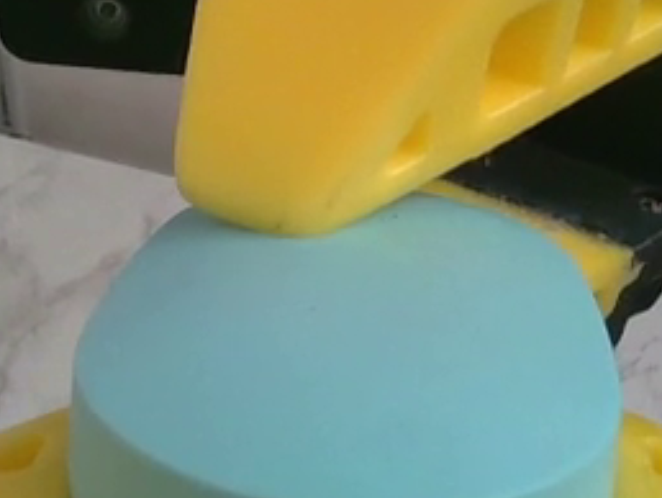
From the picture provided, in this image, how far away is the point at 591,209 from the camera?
146 millimetres

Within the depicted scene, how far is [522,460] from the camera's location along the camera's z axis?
6.0cm

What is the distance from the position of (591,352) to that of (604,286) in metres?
0.067

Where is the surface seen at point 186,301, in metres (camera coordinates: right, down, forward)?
(-0.010, 0.004, 0.073)

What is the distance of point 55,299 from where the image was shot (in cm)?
65.6

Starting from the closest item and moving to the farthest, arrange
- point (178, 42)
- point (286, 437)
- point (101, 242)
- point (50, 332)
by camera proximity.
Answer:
point (286, 437), point (178, 42), point (50, 332), point (101, 242)

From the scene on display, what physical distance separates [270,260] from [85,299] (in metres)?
0.600

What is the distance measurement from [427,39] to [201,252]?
25mm

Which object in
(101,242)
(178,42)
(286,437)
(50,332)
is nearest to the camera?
(286,437)

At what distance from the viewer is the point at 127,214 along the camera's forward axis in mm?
737

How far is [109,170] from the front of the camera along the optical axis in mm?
785

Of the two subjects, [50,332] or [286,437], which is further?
[50,332]

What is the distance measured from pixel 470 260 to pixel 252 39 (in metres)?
0.026

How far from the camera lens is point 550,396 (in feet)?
0.215

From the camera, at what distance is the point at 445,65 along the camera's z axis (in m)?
0.081

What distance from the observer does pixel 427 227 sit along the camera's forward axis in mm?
87

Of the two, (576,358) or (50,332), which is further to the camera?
(50,332)

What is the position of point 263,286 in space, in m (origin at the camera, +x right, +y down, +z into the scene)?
(-0.005, 0.003, 0.075)

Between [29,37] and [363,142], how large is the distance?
0.113 meters

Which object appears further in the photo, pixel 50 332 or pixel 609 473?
pixel 50 332

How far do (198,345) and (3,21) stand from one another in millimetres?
125

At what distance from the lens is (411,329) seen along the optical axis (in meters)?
0.070

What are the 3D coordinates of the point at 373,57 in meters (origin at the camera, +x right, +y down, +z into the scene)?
(0.003, -0.016, 0.082)
